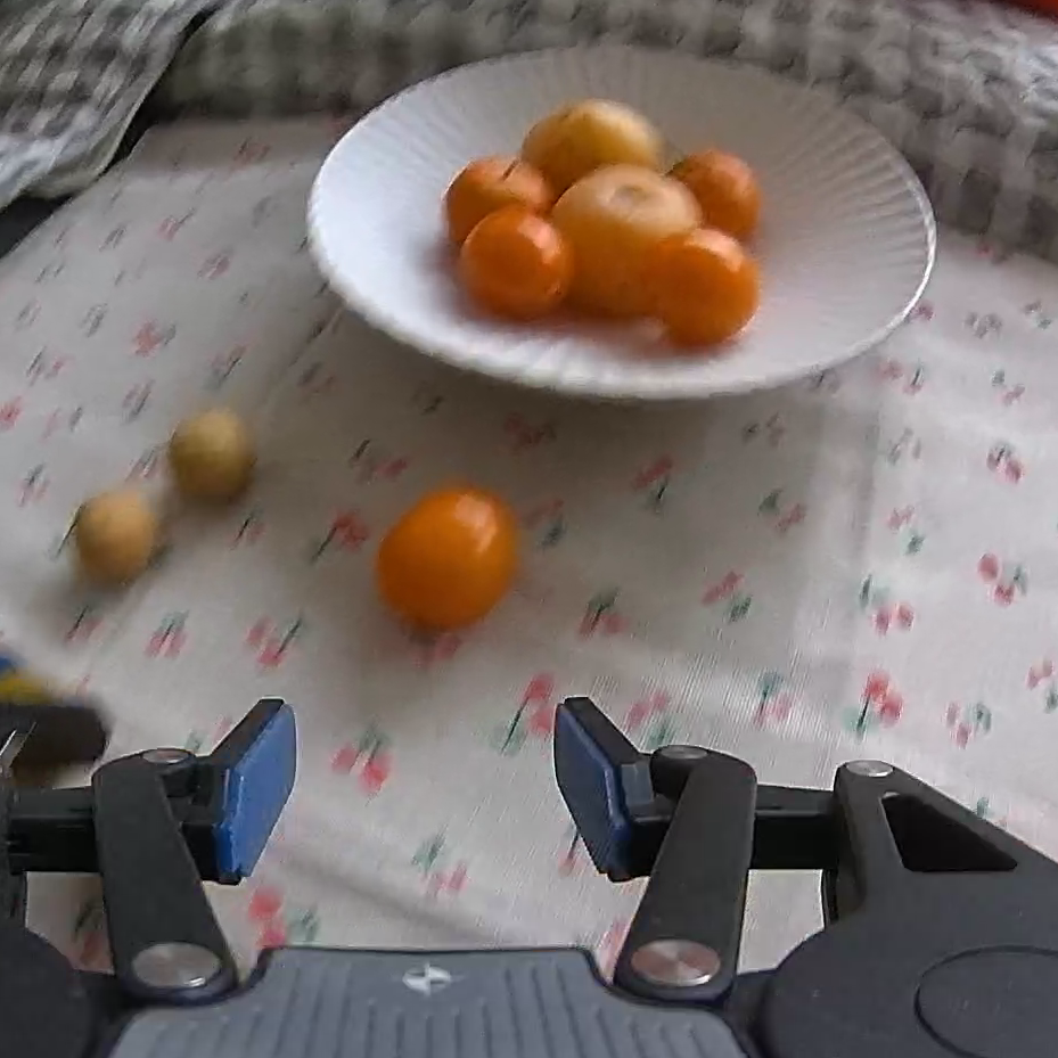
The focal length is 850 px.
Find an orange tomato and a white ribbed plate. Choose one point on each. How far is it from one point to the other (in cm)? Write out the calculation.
Orange tomato: pixel (449, 556), depth ≈ 20.4 cm
White ribbed plate: pixel (384, 202), depth ≈ 28.7 cm
Offset across the image ≈ 12.3 cm
Depth offset = 28.7 - 20.4 = 8.3 cm
Distance = √(offset across the image² + depth offset²) = √(12.3² + 8.3²) = 14.8 cm
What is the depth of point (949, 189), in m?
0.283
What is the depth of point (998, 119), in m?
0.265
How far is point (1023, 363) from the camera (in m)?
0.246
